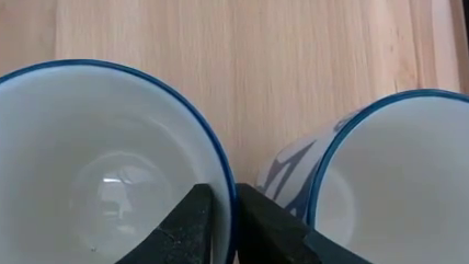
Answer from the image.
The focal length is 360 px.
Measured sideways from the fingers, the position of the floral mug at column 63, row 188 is 60 mm left.
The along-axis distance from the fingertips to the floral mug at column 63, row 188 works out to 26 mm.
